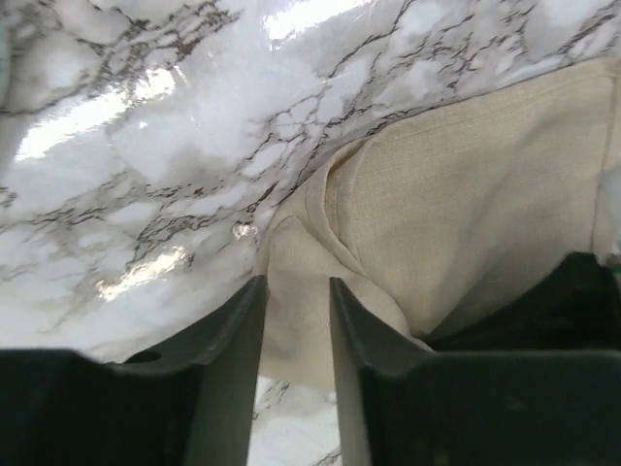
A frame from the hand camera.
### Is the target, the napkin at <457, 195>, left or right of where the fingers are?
Right

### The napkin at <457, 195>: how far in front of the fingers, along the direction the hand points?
7.1 centimetres

